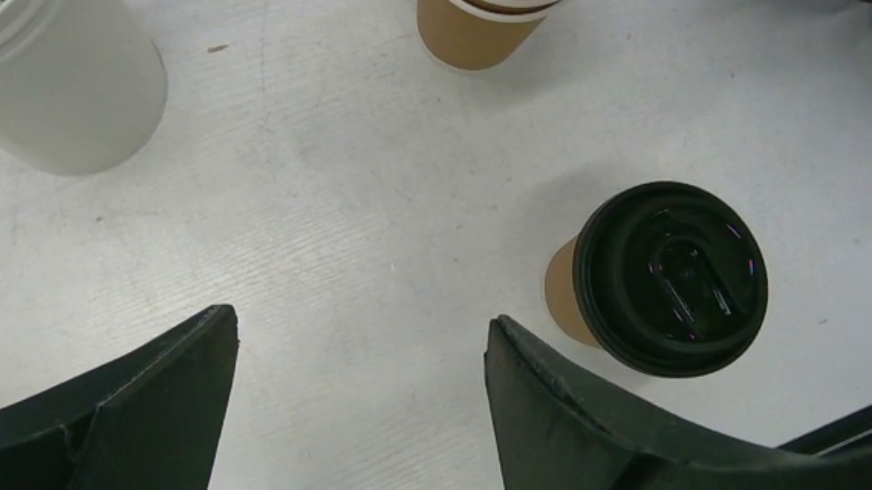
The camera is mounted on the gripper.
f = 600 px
In the camera's view, which way, right or left, should the black lid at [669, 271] be pushed to move it toward the gripper?
left
To line up the gripper with the black lid, which way, left or right, should the gripper be moved in the camera's view?
right
